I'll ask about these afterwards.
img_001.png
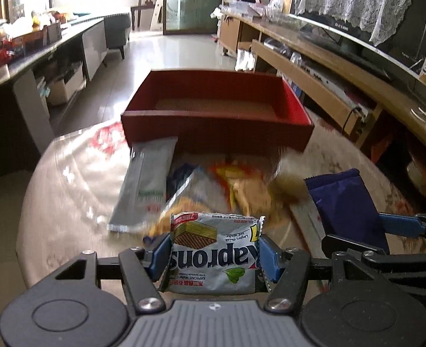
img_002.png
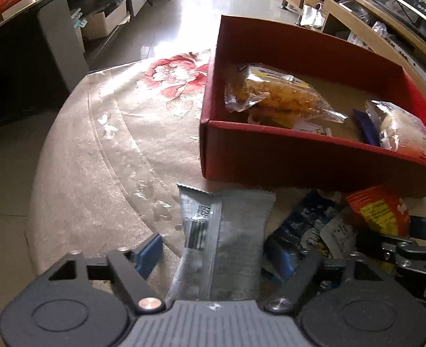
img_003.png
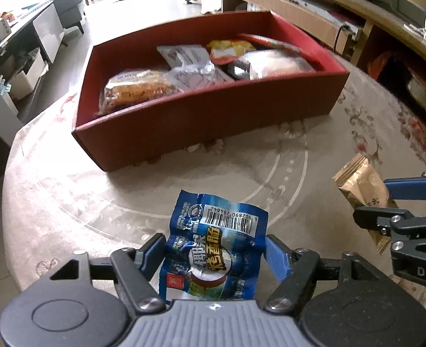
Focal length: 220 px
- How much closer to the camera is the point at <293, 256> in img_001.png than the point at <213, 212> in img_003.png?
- 2.0 inches.
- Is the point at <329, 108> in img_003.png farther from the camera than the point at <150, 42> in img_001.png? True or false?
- False.
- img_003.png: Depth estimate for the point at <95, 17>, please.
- 56.7 inches.
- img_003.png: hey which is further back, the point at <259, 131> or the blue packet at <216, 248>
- The point at <259, 131>.
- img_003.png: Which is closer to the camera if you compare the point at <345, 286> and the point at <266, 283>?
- The point at <345, 286>.
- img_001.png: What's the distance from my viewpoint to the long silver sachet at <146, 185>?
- 10.3 inches.
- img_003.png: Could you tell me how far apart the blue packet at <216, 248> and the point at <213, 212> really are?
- 0.9 inches.
